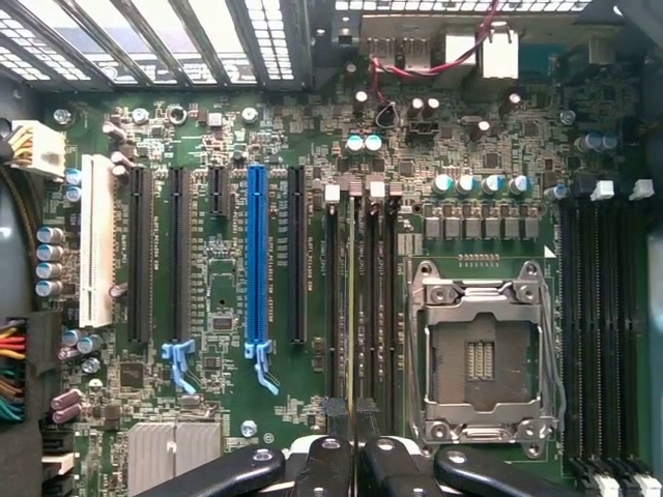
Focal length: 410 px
(1) Depth reading at the motherboard at column 207, row 156? Write numbers in words.
Solution: Nine inches.
(2) Work out how far the open CPU socket at column 482, row 357 is from the camera's viewpoint. Write numbers in words.
Solution: Eight inches.
(3) For this image, determine the depth of the ram at column 352, row 300. Write numbers in words.
Solution: Eight inches.
(4) The ram at column 352, row 300 and the surface at column 587, row 456: distance? Write numbers in words.
Solution: Six inches.
(5) Depth of the surface at column 593, row 191 from the viewer? Write numbers in words.
Solution: Eight inches.
(6) what depth is the surface at column 235, row 76 at
Write numbers in words.
Solution: Eight inches.
(7) From where this photo was taken, how far away is the surface at column 117, row 286? Write numbers in words.
Solution: Eight inches.
